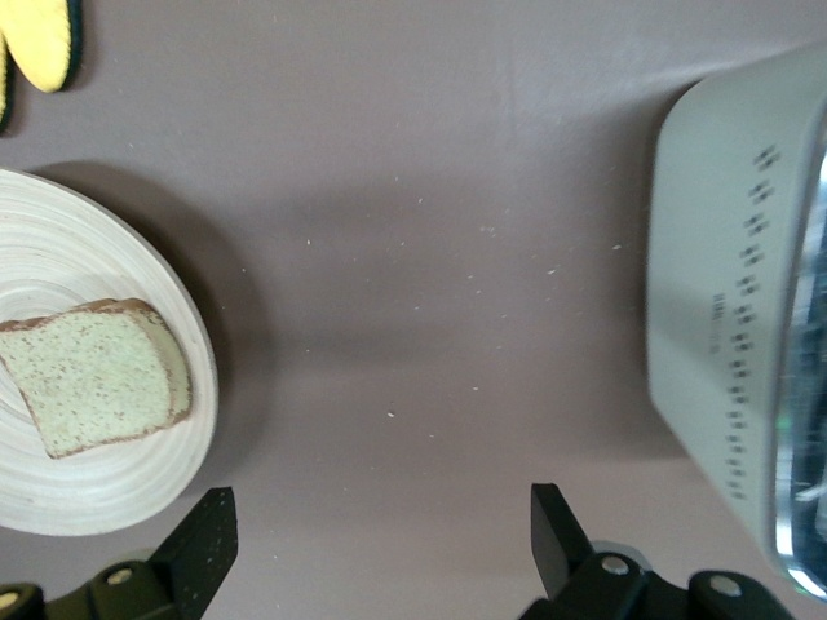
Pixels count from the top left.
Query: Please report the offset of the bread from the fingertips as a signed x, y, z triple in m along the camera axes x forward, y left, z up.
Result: [0.205, 0.226, 0.016]
